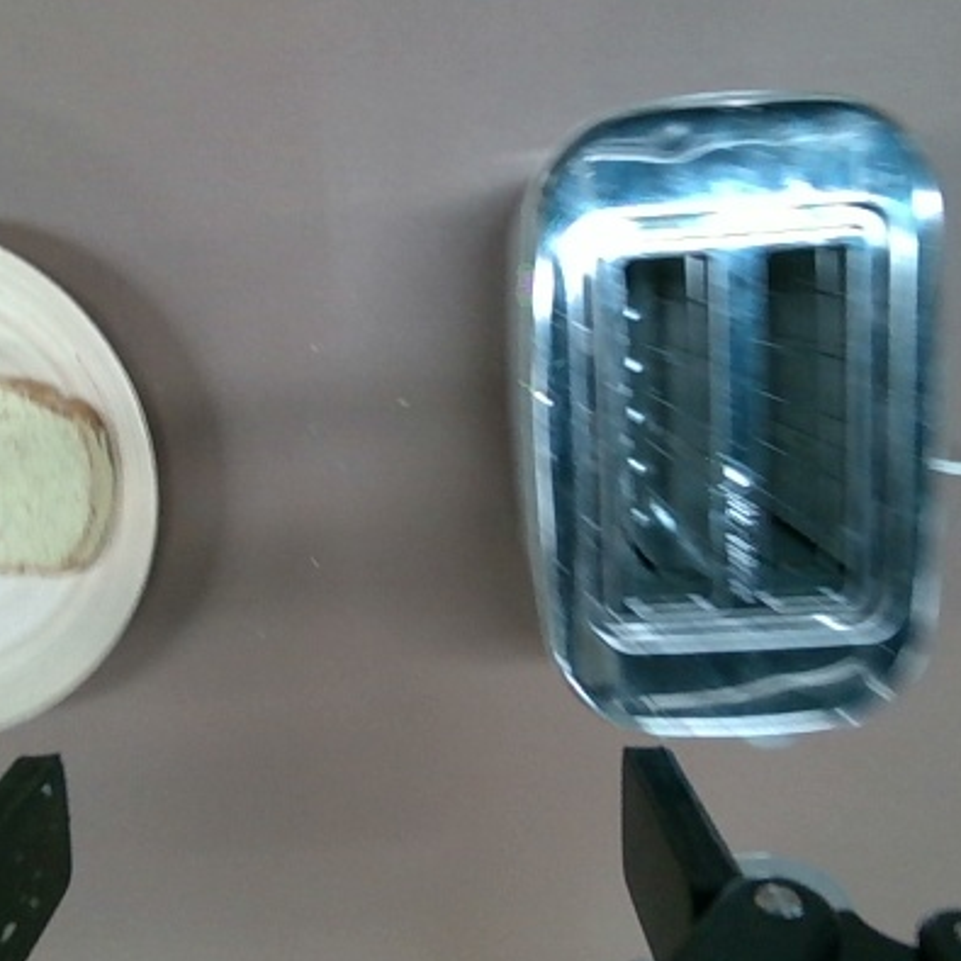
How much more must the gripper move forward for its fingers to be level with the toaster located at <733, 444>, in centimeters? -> The toaster located at <733, 444> is 20.7 cm ahead.
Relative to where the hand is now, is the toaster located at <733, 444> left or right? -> Right, judging by the image.
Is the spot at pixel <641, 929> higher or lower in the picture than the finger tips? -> In the picture, the spot at pixel <641, 929> appears lower than the finger tips.
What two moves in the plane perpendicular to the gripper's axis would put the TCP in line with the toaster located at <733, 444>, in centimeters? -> Shift 14.0 cm to the right and 2.8 cm up.
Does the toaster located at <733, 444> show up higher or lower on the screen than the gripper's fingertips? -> The toaster located at <733, 444> is higher in the picture.
